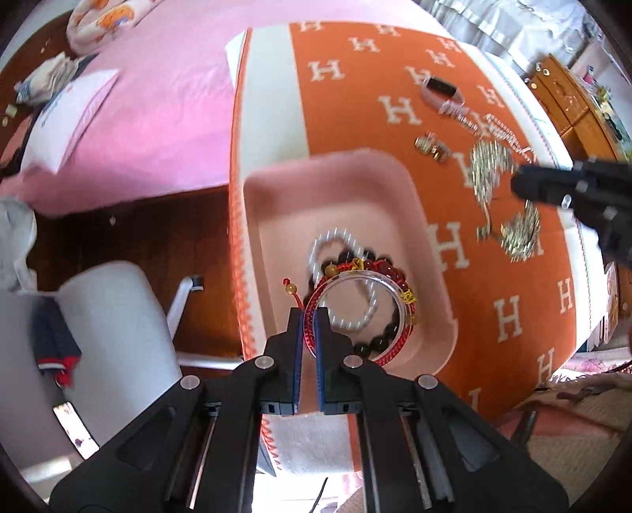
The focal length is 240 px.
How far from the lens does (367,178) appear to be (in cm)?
19.9

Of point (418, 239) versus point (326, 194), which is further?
point (326, 194)

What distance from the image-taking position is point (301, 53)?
271 mm

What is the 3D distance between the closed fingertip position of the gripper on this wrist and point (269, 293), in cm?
6.6

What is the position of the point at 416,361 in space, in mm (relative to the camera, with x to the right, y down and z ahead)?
(83, 88, 162)

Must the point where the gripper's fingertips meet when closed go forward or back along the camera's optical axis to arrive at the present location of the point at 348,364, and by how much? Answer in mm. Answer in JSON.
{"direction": "back", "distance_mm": 53}

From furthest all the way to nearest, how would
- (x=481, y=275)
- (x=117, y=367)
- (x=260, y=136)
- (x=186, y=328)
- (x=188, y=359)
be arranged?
(x=186, y=328) → (x=188, y=359) → (x=117, y=367) → (x=260, y=136) → (x=481, y=275)

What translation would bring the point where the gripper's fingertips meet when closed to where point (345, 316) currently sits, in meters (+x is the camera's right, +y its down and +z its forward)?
(0.028, 0.017, 0.052)

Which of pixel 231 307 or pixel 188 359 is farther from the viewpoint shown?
pixel 231 307

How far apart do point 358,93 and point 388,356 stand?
28.0 cm

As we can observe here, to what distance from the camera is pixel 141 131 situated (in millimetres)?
421

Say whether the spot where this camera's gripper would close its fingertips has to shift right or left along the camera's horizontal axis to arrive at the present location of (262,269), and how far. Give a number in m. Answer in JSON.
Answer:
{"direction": "left", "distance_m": 0.037}

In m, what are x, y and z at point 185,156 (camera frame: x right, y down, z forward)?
(-0.303, -0.224, 0.507)

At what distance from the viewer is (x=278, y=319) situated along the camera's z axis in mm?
184

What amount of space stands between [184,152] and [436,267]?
1.855 ft

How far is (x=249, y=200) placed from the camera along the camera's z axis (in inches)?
7.06

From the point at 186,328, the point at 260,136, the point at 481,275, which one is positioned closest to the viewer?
the point at 481,275

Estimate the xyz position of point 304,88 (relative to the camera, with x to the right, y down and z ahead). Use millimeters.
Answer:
(-6, -193, 248)

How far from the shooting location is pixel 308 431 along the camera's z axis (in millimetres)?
160

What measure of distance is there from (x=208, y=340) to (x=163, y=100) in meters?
0.782

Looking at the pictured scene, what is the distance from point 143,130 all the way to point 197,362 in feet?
2.280

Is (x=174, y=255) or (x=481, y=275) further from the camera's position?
(x=174, y=255)

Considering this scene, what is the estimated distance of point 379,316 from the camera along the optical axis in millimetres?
182

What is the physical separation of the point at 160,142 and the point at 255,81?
340 millimetres

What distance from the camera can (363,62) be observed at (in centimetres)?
26.7

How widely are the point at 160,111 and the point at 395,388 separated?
2.045 ft

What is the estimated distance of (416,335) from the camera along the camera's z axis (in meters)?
0.179
